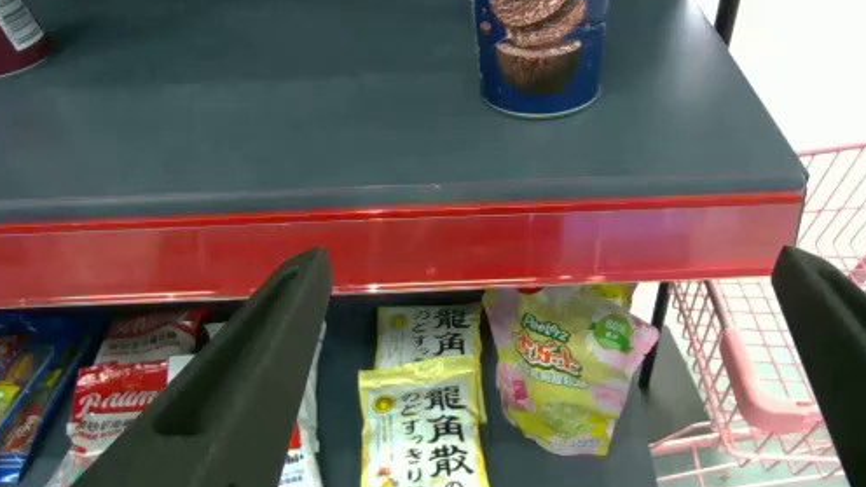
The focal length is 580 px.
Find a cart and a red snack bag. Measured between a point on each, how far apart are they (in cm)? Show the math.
Cart: pixel (765, 419), depth ≈ 39.8 cm
Red snack bag: pixel (156, 336), depth ≈ 65.7 cm
Difference in the image plane ≈ 58.2 cm
Depth difference = 65.7 - 39.8 = 25.9 cm
Straight-line distance = √(difference in the image plane² + depth difference²) = √(58.2² + 25.9²) = 63.7 cm
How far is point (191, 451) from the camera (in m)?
0.075
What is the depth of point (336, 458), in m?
0.574
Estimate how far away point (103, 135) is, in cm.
29.0
